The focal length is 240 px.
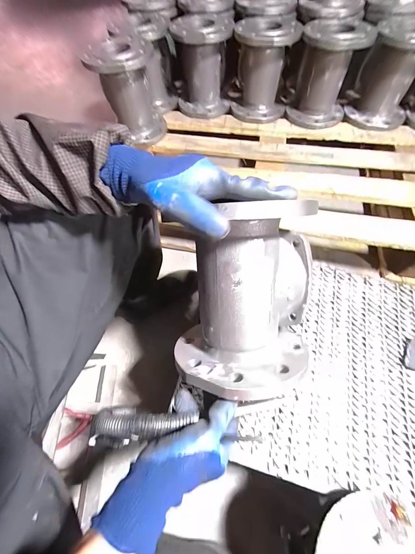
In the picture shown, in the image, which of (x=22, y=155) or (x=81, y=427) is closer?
(x=22, y=155)

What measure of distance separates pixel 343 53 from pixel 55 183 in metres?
0.811

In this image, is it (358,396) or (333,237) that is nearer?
(358,396)

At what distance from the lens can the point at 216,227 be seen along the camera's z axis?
213 millimetres

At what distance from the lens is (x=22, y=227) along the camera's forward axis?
0.297 metres

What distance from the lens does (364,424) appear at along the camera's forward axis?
1.254ft

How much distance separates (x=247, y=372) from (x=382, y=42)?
3.081 ft

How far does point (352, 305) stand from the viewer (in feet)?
1.557

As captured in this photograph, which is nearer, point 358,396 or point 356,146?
point 358,396

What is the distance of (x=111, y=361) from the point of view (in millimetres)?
615

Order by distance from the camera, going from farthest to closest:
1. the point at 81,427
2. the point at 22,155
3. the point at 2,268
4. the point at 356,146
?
the point at 356,146, the point at 81,427, the point at 2,268, the point at 22,155

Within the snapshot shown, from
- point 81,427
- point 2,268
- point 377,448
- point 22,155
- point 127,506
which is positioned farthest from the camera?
point 81,427

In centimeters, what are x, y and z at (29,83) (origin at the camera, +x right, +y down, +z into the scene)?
(-107.0, -116.4, 143.6)

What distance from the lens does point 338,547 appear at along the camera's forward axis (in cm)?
28.7

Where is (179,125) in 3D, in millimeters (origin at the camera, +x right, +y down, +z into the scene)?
(-97, -535, 841)

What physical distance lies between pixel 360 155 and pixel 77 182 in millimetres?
780

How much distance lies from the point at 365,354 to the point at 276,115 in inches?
29.74

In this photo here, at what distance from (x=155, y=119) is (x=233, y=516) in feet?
3.758

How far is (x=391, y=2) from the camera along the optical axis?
24.36 inches

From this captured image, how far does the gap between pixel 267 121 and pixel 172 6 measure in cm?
43.1

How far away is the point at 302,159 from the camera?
2.367ft

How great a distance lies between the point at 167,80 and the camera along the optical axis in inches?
33.51

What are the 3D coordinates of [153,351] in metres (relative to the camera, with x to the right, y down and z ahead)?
(-0.169, 0.236, 0.753)
